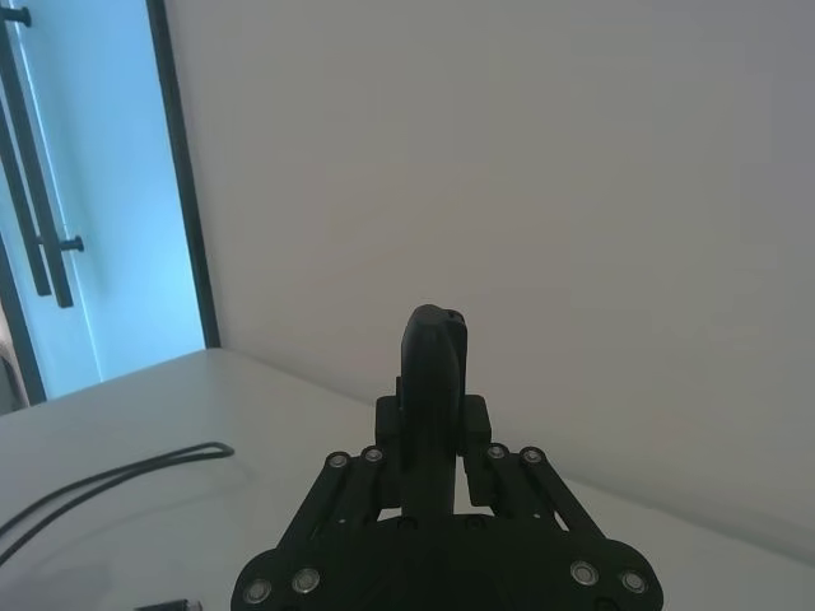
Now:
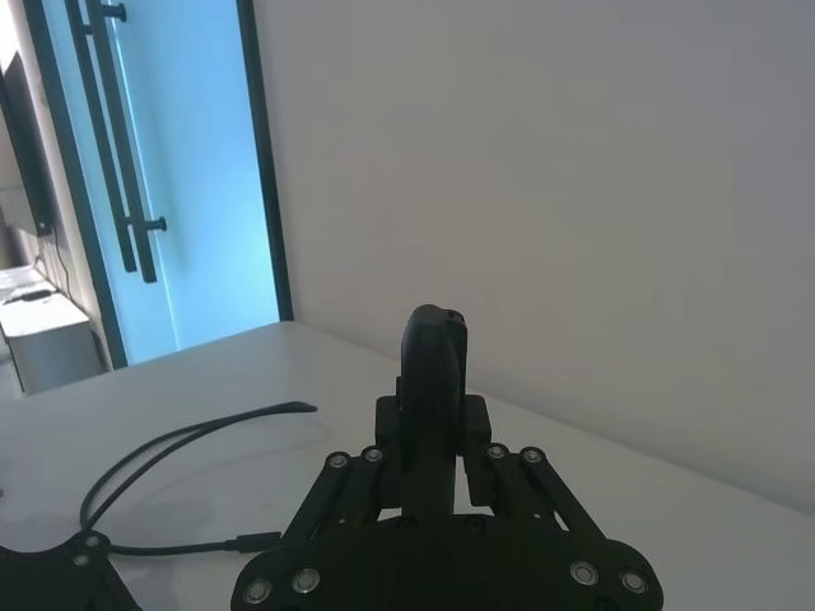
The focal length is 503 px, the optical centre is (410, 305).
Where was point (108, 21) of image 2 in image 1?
[10, 24]
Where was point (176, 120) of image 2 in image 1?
[90, 133]
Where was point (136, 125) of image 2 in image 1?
[46, 137]
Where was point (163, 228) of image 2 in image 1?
[80, 248]
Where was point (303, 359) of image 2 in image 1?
[229, 391]
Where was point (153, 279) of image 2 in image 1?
[69, 303]
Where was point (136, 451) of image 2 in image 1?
[25, 511]
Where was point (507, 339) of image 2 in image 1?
hidden
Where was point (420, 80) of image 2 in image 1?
[344, 97]
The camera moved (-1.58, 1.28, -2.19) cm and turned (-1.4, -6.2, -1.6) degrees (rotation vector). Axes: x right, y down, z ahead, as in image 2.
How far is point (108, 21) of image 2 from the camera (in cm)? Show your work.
Same point in image 1: (10, 24)
Lens distortion: small
Corrected for the turn = (10, 24) rotated by (1.4, 6.2, 1.6) degrees = (95, 20)
Disparity in x = 95 - 108 = -13 px
Pixels from centre = 95 - 410 = -315 px
Depth = (focal length × move right - pixels from centre × move ahead) / disparity = (503 × (-1.58) - (-315) × (-2.19)) / (-13) = (-794.74 - 689.85) / (-13) = -1484.59 / (-13) = 114.2 cm
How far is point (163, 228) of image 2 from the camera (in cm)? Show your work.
Same point in image 1: (80, 248)
Lens distortion: small
Corrected for the turn = (80, 248) rotated by (1.4, 6.2, 1.6) degrees = (154, 231)
Disparity in x = 154 - 163 = -9 px, too small to triangulate
Depth ≈ 122.2 cm
